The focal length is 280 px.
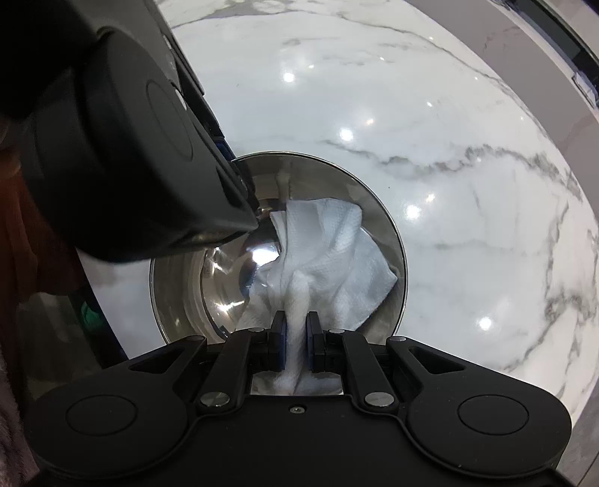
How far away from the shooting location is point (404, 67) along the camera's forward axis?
0.26 m

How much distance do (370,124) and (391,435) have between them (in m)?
0.25

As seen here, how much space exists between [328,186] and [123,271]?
17.6 centimetres

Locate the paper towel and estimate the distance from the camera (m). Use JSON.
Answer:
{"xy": [330, 247], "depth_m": 0.140}

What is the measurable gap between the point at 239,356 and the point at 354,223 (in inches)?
3.55

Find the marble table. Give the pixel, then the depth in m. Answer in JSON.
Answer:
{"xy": [468, 187], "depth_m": 0.232}

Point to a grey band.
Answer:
[524, 56]

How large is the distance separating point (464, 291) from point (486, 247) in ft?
0.17

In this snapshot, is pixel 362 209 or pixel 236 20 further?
pixel 236 20

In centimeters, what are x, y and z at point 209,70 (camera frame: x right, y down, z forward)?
(-9.4, -19.3, 24.3)

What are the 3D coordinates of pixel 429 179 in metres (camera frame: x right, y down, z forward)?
(0.119, -0.067, 0.229)

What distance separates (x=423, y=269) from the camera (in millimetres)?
211

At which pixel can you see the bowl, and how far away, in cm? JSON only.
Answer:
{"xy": [389, 240], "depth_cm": 14.0}

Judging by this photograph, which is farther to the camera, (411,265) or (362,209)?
(411,265)

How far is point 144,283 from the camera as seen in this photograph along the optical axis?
0.20 meters

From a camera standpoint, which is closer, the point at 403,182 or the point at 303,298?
the point at 303,298

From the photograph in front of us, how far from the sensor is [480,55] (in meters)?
0.29

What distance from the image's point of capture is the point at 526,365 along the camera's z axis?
19.8cm

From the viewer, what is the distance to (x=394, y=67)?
26.1 cm

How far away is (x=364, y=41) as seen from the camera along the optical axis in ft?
0.88

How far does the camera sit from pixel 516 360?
0.20 m
